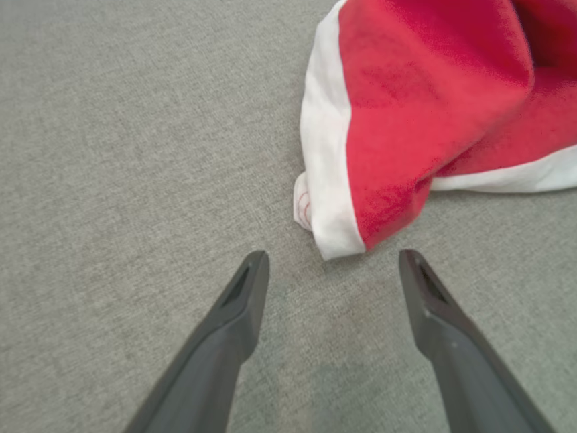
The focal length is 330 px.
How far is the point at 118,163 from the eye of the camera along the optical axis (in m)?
0.158

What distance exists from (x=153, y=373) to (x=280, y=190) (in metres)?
0.082

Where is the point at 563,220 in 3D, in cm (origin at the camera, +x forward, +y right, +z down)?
(13.9, 13.1, 0.2)

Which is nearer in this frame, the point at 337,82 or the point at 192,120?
the point at 337,82

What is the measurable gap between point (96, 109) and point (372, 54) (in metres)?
0.139

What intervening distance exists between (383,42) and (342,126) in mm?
32

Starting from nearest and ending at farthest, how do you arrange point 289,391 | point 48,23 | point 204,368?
point 204,368, point 289,391, point 48,23

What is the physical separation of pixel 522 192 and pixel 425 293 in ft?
0.333

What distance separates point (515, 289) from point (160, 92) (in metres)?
0.193

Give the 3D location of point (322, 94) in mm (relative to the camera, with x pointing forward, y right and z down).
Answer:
(129, 13, -48)

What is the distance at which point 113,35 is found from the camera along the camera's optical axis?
21.0cm

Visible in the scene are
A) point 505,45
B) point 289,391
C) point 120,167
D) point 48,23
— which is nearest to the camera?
point 505,45

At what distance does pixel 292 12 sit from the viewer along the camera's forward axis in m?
0.214

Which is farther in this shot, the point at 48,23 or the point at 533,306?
the point at 48,23

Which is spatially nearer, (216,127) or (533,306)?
(533,306)

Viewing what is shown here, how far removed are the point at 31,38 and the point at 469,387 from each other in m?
0.283

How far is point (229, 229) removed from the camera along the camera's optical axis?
0.141 m

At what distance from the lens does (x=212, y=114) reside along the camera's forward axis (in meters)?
0.170

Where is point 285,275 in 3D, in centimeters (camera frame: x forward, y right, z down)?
(13.3, -0.1, 2.3)

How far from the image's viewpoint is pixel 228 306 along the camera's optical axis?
85 mm

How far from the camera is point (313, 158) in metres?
0.119

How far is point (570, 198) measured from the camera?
0.144m

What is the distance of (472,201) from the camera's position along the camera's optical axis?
0.473ft
